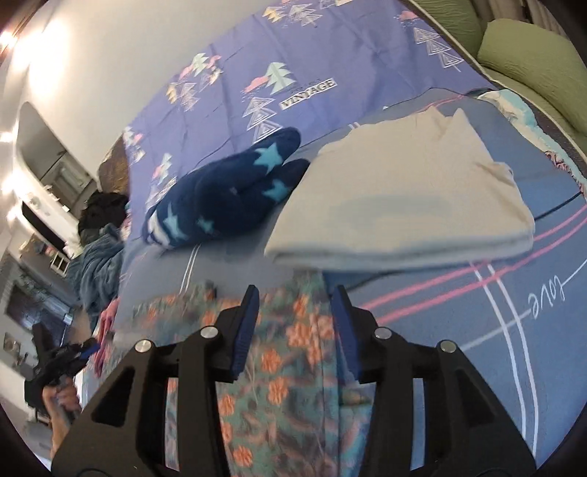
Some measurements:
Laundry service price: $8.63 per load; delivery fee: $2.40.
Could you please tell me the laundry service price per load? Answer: The laundry service price is $8.63 per load.
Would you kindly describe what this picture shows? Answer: A wide-angle view shows a cream folded cloth, a navy bundle and a floral fabric lying on a blue printed cover, with two dark gripper fingers in the foreground and part of a room visible at the left.
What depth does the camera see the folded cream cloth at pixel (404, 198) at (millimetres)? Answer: 161 millimeters.
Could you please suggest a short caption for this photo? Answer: Folded fabrics rest on a printed blue cover, with a dark gripper reaching in from below.
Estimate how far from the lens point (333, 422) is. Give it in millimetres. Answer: Roughly 95 millimeters from the viewpoint.
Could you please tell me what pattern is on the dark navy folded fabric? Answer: It has a pattern of lighter blue stars.
